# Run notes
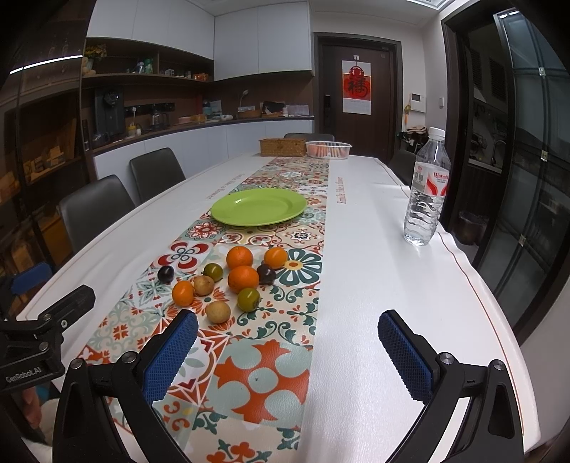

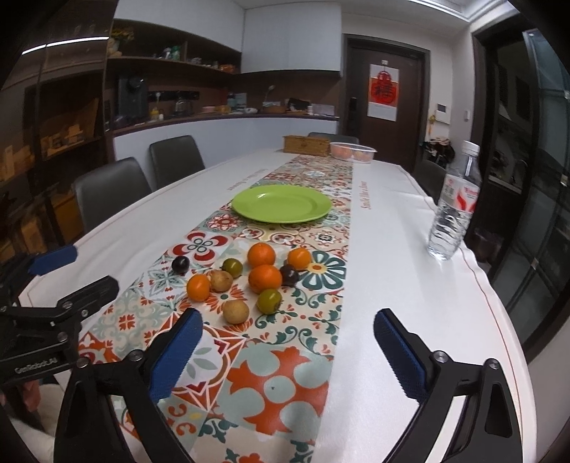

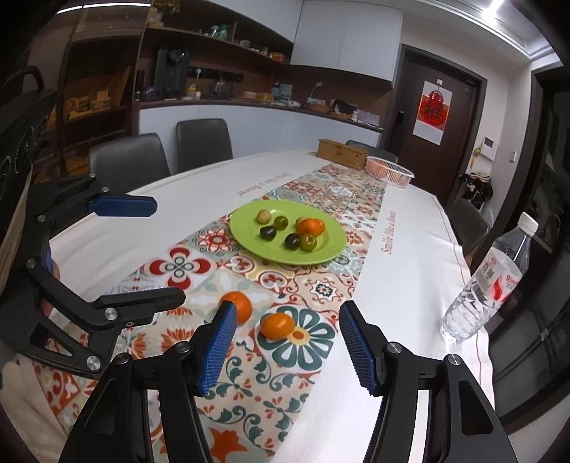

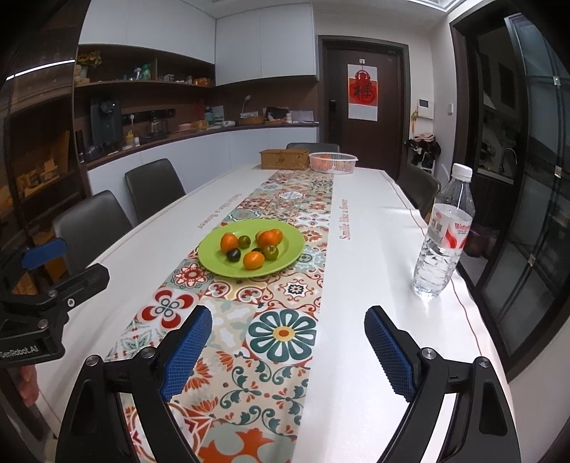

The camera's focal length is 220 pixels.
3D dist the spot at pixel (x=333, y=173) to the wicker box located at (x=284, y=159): 10.6in
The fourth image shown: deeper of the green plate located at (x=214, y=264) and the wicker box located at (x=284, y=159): the wicker box
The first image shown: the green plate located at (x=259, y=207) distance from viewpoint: 20.1in
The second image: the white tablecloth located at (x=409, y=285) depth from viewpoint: 11.1in
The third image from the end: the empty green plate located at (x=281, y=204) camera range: 19.2in
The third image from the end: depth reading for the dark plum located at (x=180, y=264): 10.9in
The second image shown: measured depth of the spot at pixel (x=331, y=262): 12.8in
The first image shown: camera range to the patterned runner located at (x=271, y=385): 6.8in
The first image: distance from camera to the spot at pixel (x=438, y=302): 9.7in
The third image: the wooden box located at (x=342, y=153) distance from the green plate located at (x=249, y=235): 33.2in
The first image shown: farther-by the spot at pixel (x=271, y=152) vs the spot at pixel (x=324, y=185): 19.3in
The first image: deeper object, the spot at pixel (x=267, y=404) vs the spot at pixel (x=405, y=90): the spot at pixel (x=405, y=90)
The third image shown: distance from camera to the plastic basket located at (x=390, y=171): 34.4in
